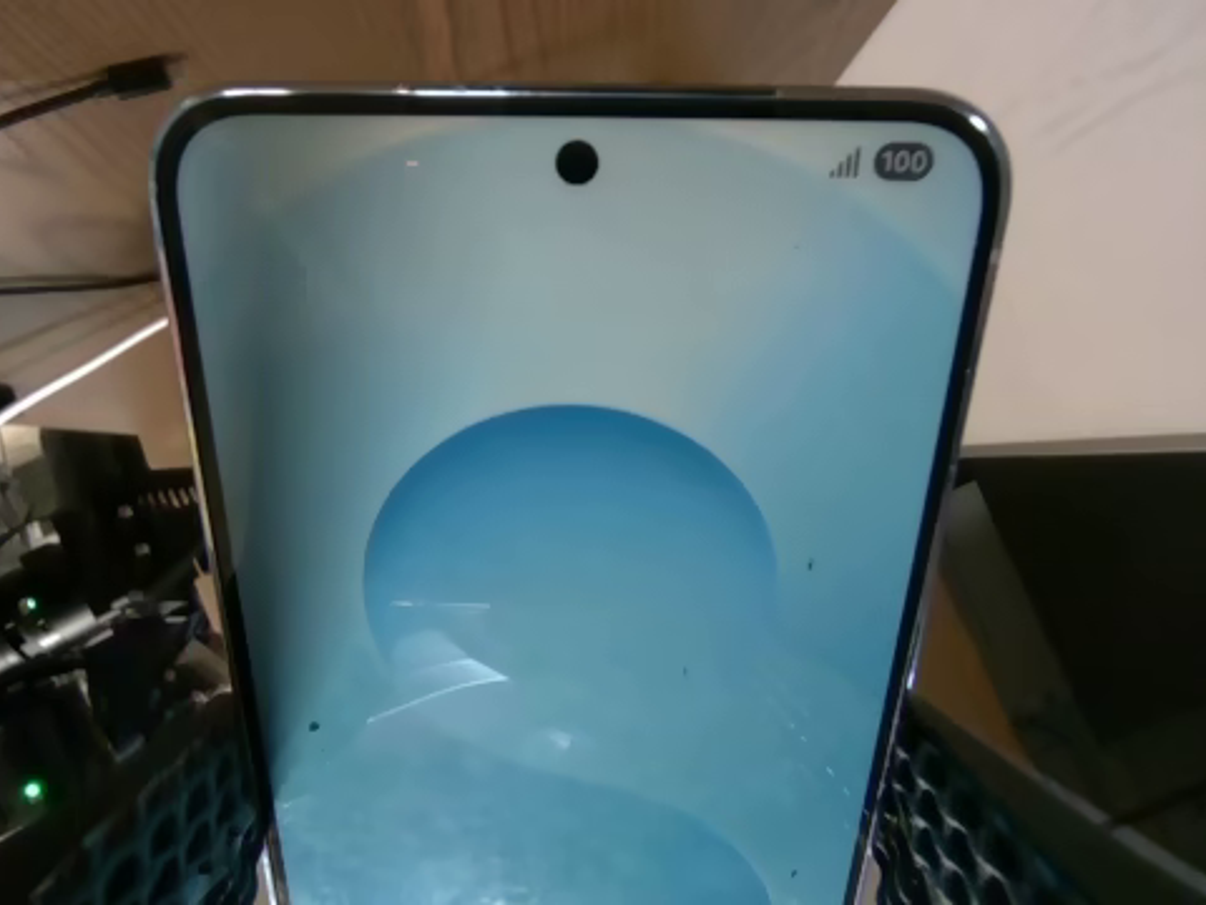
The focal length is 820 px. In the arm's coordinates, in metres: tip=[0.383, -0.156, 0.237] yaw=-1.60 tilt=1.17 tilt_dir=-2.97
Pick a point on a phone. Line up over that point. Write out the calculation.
Phone: at (576, 318)
Where the gripper would land: (548, 743)
Offset right in the image ≈ 0.020 m
Offset up in the image ≈ 0.026 m
Image right, in the arm's axes = (cos(yaw), sin(yaw)) = (cos(-1.60), sin(-1.60)) = (-0.029, -1.000)
Image up, in the arm's axes = (-sin(yaw), cos(yaw)) = (1.000, -0.029)
Move = offset right × image right + offset up × image up = 0.020 × (-0.029, -1.000) + 0.026 × (1.000, -0.029) = (0.025, -0.021) m
New position = tip + move = (0.383, -0.156) + (0.025, -0.021) = (0.408, -0.177) m
Distance to move = √(0.025² + (-0.021)²) = 0.033 m
Lined up already (within 0.02 m)? 0.033 ≥ 0.02, so no
